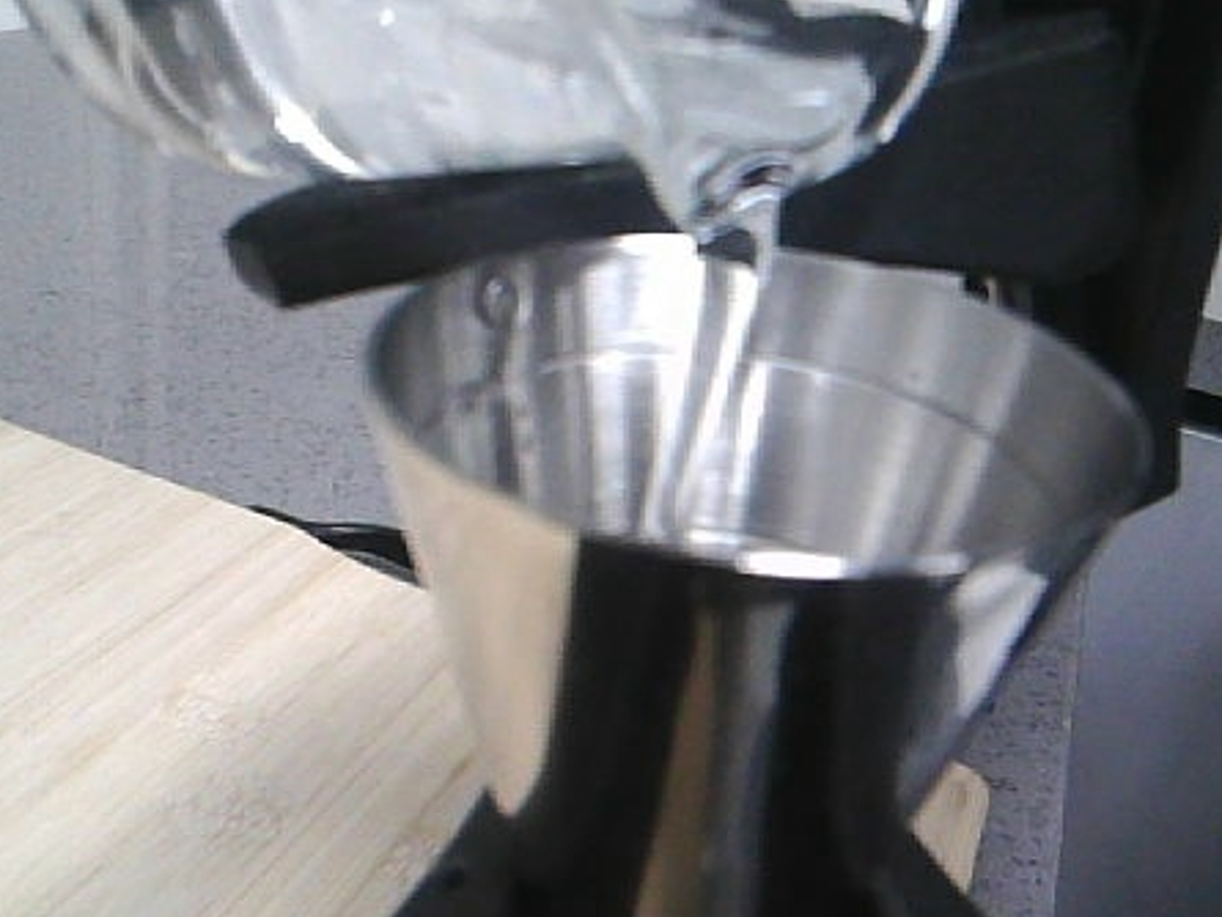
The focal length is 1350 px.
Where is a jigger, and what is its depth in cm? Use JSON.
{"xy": [742, 569], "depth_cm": 6.0}
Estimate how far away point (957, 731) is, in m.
0.079
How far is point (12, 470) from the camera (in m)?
0.339
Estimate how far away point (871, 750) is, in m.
0.072
